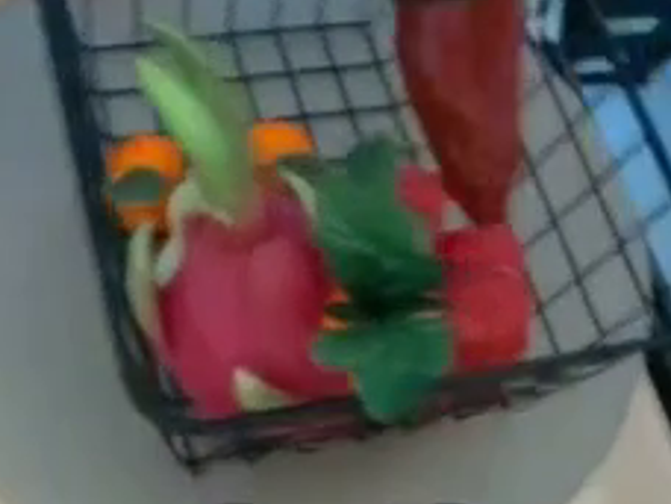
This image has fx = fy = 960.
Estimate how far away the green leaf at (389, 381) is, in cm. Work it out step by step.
Real size ≈ 2.8 cm
Endpoints: (378, 323), (397, 419)
Size in the image = √((397 − 378)² + (419 − 323)²) = 98 px
Depth = focal length × real size / size in the image = 960 × 2.8 / 98 = 27.4 cm
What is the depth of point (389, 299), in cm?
30.5
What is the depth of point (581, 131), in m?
0.536
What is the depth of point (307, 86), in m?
0.527
